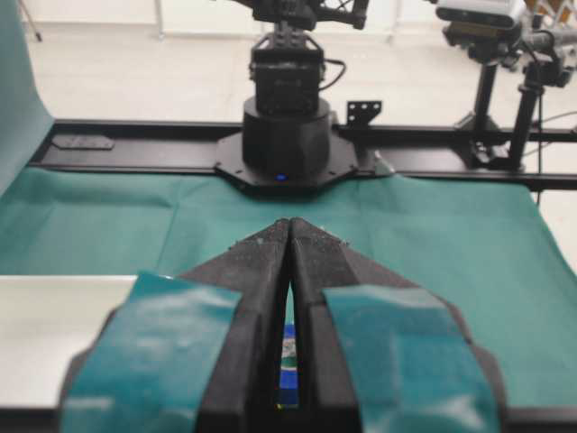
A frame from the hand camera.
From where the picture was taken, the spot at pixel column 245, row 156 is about 817 mm away.
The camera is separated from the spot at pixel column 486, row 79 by 917 mm.
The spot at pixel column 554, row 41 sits 800 mm from the camera.
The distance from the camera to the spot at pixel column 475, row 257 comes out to 660 mm.
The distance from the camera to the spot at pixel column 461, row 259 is 655 mm.
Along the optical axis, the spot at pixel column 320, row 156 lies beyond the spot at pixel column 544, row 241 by 112 mm.
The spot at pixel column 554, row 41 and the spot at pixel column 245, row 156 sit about 462 mm from each other.
